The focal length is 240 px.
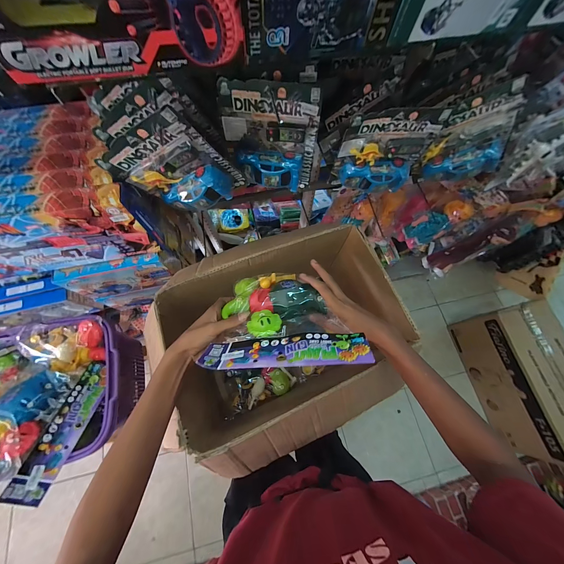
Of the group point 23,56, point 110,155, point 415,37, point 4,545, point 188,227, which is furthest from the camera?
point 4,545

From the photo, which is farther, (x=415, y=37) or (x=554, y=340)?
(x=554, y=340)

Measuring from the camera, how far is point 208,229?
3.664 feet

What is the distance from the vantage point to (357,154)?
0.539 metres

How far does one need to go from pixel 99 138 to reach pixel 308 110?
1.344ft

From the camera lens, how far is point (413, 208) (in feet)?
3.625

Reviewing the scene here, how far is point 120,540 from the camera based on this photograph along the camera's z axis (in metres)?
0.284

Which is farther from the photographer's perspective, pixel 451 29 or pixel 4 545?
pixel 4 545

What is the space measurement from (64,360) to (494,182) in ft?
3.841

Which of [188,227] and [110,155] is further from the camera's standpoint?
[188,227]

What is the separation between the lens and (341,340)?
13.58 inches

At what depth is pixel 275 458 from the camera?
0.479 m

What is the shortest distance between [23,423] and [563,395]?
1776 mm

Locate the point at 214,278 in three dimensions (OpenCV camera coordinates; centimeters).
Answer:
(-14.8, -0.6, 53.3)

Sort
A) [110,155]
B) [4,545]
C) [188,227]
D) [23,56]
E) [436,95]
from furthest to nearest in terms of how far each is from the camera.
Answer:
[4,545] > [188,227] > [436,95] > [110,155] > [23,56]

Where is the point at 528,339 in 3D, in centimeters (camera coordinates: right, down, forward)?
(112.5, 26.4, 111.1)

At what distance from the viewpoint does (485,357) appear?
1.267 metres

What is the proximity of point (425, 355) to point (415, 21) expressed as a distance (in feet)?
5.519

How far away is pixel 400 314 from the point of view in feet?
1.644

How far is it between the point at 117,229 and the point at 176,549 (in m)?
1.470

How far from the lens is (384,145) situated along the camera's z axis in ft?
1.701

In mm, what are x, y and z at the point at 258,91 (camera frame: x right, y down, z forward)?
(-44, -356, 453)

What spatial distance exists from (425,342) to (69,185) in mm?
1832
